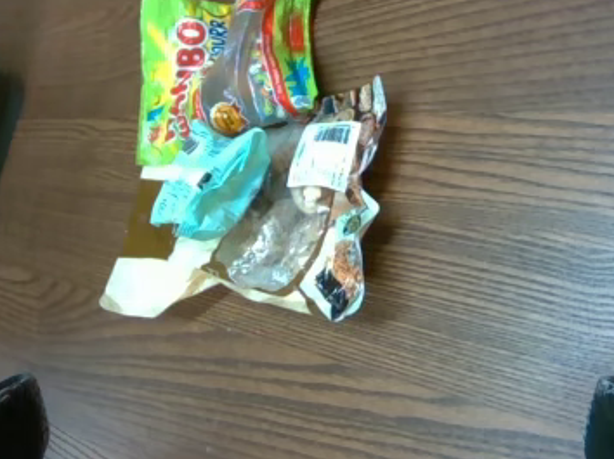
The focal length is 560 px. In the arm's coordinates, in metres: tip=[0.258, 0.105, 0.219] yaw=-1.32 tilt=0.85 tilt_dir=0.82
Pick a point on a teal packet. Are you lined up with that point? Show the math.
Teal packet: at (203, 200)
Spot straight below the gripper: (553, 368)
Error right in the image ≈ -0.150 m
Error up in the image ≈ 0.086 m
Image right, in the arm's axes = (cos(yaw), sin(yaw)) = (cos(-1.32), sin(-1.32)) = (0.248, -0.969)
Image up, in the arm's axes = (-sin(yaw), cos(yaw)) = (0.969, 0.248)
Move = error right × image right + error up × image up = -0.150 × (0.248, -0.969) + 0.086 × (0.969, 0.248) = (0.046, 0.167) m
New position = tip + move = (0.258, 0.105) + (0.046, 0.167) = (0.304, 0.272) m
Length of the move = √(0.046² + 0.167²) = 0.173 m
Lined up (within 0.02 m)? 0.173 ≥ 0.02, so no
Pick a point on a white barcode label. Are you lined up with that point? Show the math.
White barcode label: at (323, 153)
Spot straight below the gripper: (553, 368)
Error right in the image ≈ -0.117 m
Error up in the image ≈ 0.127 m
Image right, in the arm's axes = (cos(yaw), sin(yaw)) = (cos(-1.32), sin(-1.32)) = (0.248, -0.969)
Image up, in the arm's axes = (-sin(yaw), cos(yaw)) = (0.969, 0.248)
Move = error right × image right + error up × image up = -0.117 × (0.248, -0.969) + 0.127 × (0.969, 0.248) = (0.094, 0.145) m
New position = tip + move = (0.258, 0.105) + (0.094, 0.145) = (0.352, 0.250) m
Length of the move = √(0.094² + 0.145²) = 0.173 m
Lined up (within 0.02 m)? 0.173 ≥ 0.02, so no
